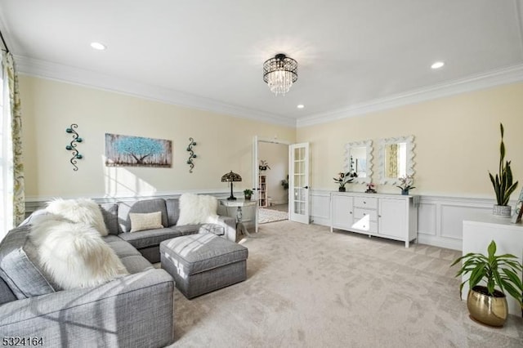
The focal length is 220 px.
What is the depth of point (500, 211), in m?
2.36
